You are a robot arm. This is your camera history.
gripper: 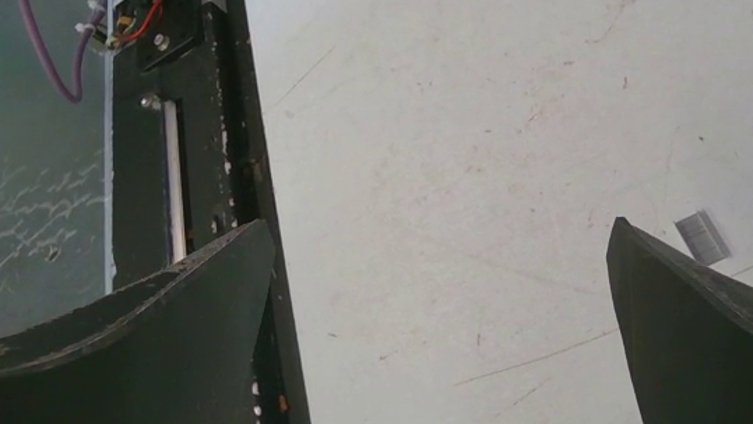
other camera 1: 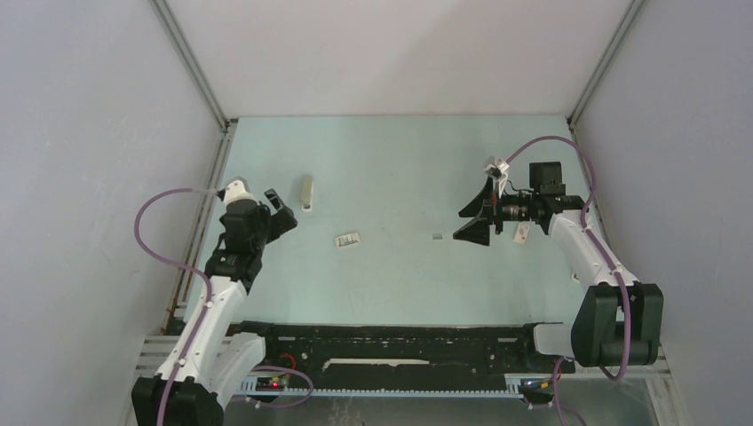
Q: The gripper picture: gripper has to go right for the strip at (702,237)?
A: yes
